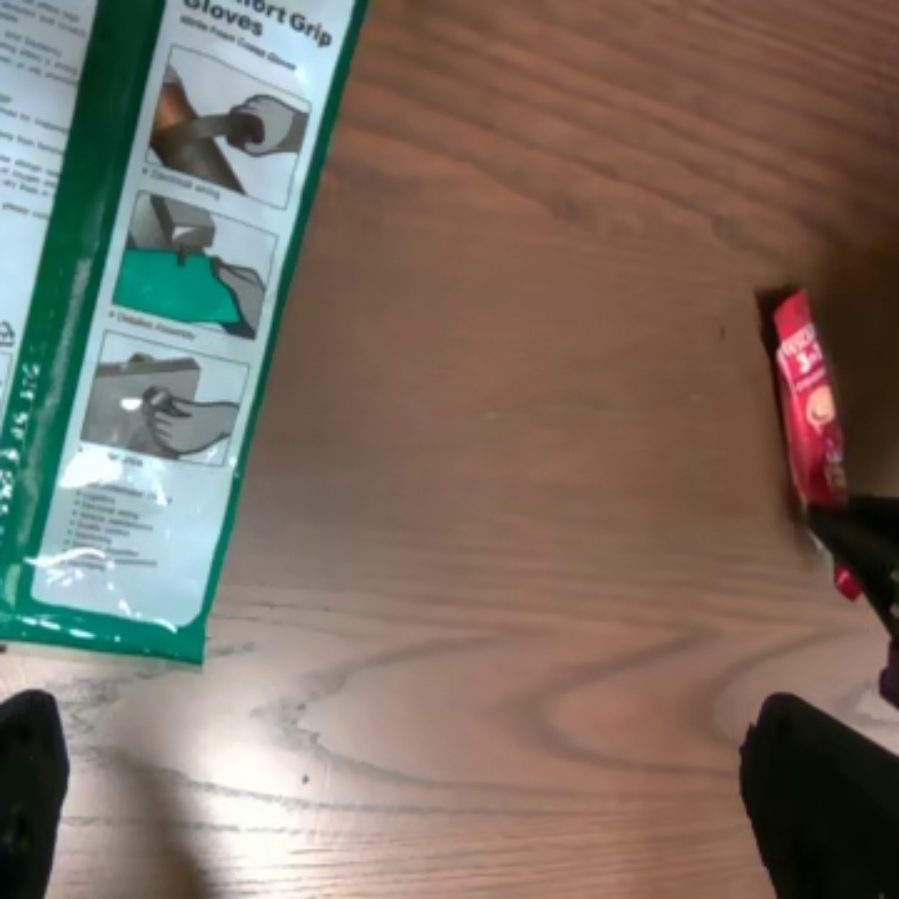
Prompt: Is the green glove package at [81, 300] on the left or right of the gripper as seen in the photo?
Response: Left.

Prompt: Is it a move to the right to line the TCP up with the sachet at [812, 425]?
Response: Yes.

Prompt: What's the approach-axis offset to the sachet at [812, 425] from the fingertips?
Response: 26.6 cm.

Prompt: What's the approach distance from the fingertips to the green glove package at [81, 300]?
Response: 19.2 cm.

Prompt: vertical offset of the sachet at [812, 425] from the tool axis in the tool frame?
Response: Down by 8.0 cm.

